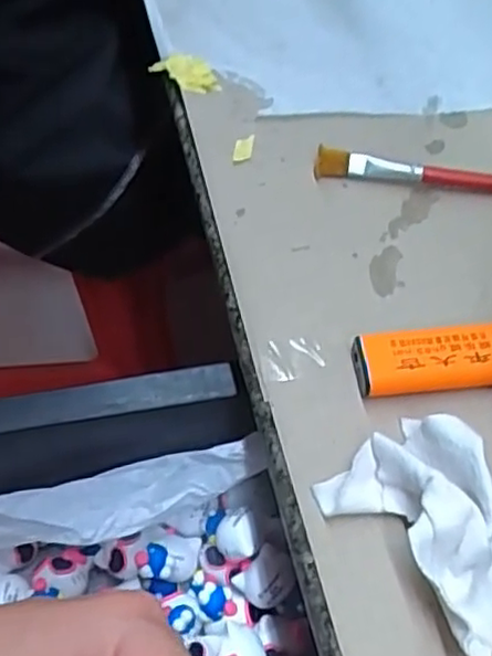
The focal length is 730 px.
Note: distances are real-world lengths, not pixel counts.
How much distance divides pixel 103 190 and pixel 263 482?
0.33 m

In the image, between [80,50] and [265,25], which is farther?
[80,50]

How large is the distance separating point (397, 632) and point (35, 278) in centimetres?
102.6

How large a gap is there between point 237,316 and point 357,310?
0.162 ft

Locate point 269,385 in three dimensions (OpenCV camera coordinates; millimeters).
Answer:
(9, 22, 280)

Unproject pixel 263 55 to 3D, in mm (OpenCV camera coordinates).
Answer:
(9, -145, 386)

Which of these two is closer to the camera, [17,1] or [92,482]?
[92,482]

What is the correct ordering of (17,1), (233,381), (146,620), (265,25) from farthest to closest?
(17,1)
(265,25)
(233,381)
(146,620)

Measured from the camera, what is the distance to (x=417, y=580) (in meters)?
0.24

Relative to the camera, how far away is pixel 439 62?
1.277 ft

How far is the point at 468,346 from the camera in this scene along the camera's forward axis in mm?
276

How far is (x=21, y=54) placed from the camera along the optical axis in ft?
1.83

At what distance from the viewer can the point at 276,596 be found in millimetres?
325

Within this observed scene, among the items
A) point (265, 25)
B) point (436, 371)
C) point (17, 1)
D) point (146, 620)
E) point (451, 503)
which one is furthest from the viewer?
point (17, 1)

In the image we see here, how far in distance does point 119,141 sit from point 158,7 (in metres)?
0.18

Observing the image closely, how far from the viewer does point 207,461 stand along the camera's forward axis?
1.040ft

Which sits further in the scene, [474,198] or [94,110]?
[94,110]

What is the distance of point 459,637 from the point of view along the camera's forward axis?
0.706 ft

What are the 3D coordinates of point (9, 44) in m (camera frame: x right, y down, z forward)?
(-0.183, -0.219, 0.557)

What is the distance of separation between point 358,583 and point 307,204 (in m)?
0.16

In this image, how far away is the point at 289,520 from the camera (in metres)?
0.26

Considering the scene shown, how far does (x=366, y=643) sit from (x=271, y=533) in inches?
4.13

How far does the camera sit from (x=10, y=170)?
1.869ft
